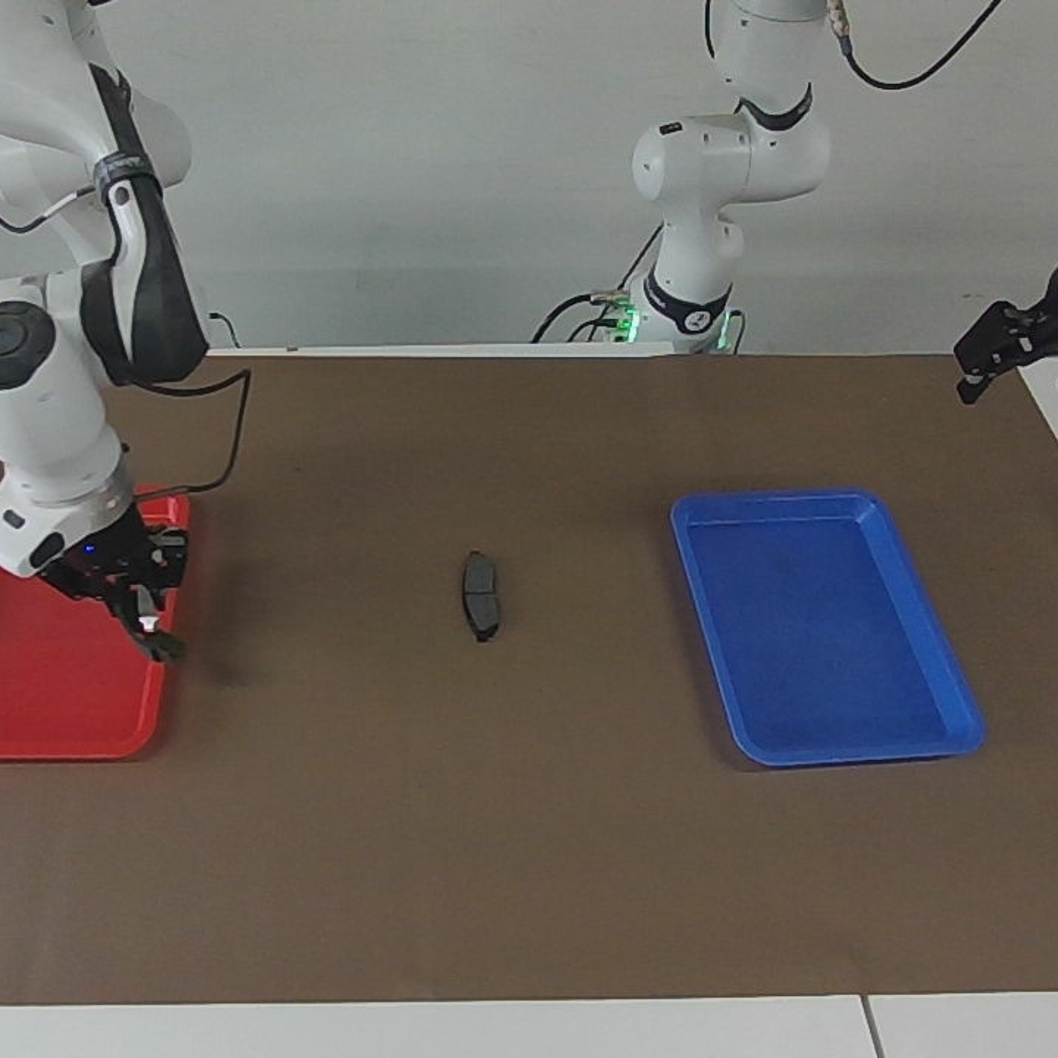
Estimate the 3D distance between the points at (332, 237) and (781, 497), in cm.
111.2
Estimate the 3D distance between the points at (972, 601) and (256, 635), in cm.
81.6
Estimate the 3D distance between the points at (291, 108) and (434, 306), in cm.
53.6
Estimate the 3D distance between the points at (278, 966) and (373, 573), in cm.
42.0
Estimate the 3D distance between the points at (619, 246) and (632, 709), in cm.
122.2
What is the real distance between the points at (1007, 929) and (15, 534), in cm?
93.5
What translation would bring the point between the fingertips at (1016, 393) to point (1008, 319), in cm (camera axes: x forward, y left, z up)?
-8.9, 6.5, 4.3
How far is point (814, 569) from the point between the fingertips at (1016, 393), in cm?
32.0
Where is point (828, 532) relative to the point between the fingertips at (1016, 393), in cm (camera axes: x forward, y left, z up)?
29.6, 2.7, -12.2
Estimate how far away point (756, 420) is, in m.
1.184
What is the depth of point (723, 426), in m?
1.175
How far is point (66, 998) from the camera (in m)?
0.778
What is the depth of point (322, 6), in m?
1.466
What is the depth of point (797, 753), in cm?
90.8
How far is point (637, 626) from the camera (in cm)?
100.7
